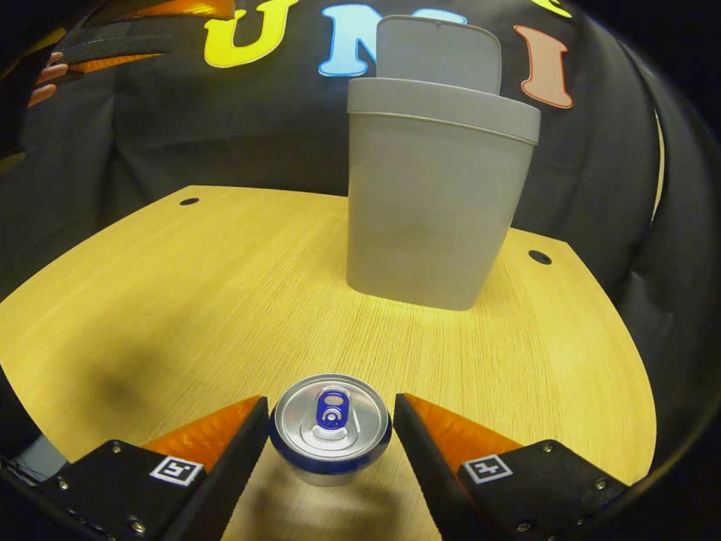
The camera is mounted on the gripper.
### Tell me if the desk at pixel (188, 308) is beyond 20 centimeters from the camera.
Yes

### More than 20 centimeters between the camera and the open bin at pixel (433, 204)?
Yes

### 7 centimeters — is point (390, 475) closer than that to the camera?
No

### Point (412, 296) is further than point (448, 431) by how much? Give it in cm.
24.7 centimeters

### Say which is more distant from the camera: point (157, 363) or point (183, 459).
Point (157, 363)

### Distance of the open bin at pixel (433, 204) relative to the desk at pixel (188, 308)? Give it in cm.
32.1 centimeters

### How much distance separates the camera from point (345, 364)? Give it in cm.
26.2 centimeters

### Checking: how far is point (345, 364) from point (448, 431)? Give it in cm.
17.1 centimeters

